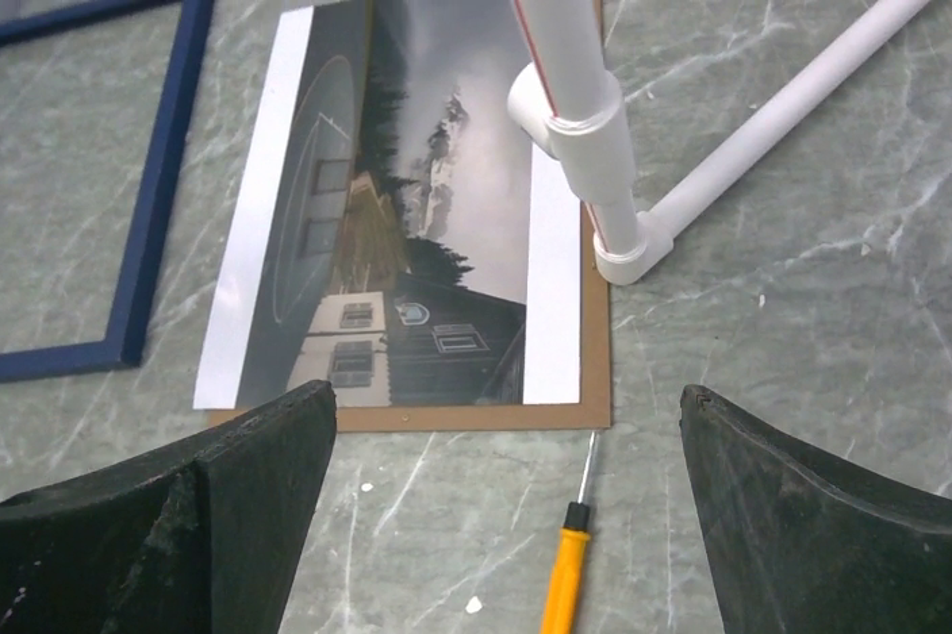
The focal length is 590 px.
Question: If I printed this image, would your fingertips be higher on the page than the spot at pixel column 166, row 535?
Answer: yes

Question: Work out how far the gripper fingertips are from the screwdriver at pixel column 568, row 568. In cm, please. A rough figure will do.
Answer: about 23 cm

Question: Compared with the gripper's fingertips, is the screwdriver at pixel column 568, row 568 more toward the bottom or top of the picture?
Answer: bottom

